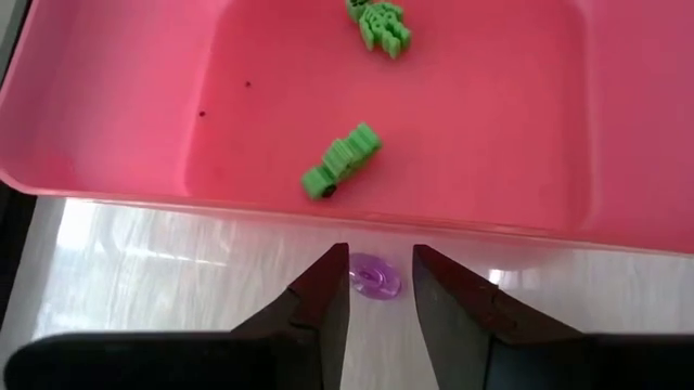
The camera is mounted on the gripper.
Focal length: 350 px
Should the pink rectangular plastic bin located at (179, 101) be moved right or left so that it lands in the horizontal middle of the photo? right
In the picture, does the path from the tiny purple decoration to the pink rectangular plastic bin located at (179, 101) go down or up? up
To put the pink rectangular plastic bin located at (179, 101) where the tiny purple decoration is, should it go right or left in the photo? right
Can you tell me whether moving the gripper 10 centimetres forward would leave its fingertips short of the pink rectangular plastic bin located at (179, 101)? no
